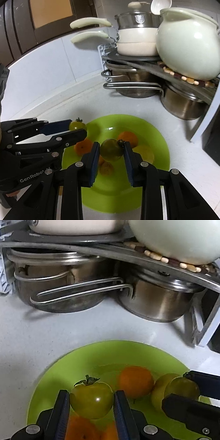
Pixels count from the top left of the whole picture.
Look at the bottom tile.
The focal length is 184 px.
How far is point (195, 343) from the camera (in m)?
0.28
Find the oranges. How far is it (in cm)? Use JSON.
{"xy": [135, 382], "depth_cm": 19.2}
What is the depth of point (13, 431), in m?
0.18
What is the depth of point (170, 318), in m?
0.32
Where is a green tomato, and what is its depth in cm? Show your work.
Pixel: (91, 400)
Edges: (74, 385), (110, 410)
Apparent size = √((110 − 74)² + (410 − 385)²) = 44 px
Physical size ≈ 2.9 cm
Depth = focal length × physical size / apparent size = 184 × 2.9 / 44 = 12.1 cm
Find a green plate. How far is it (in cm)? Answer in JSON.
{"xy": [45, 400], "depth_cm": 19.3}
